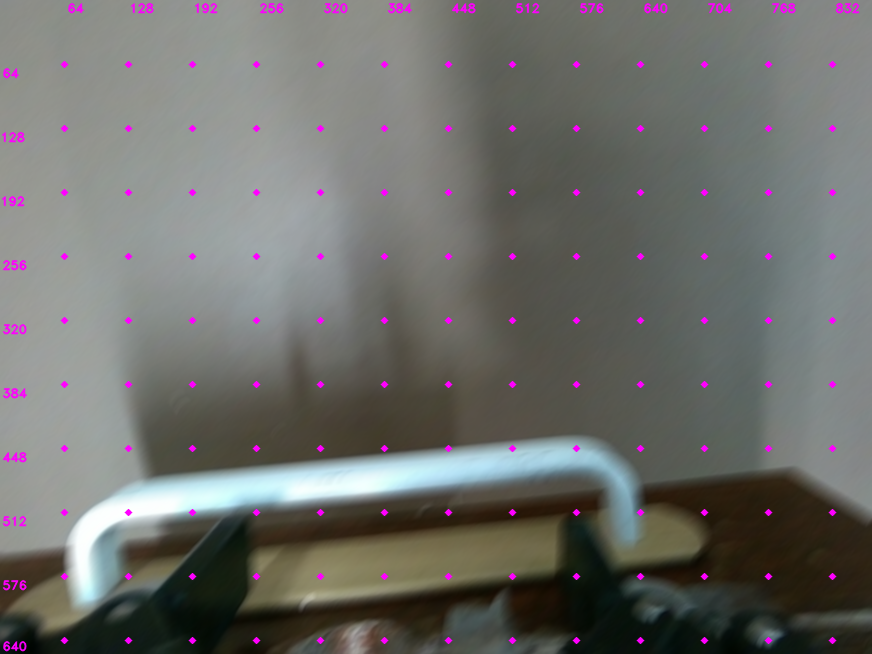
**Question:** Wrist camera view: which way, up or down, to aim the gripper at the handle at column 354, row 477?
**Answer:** Up.

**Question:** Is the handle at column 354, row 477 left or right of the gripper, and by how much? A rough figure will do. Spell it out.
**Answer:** Fourteen millimetres left.

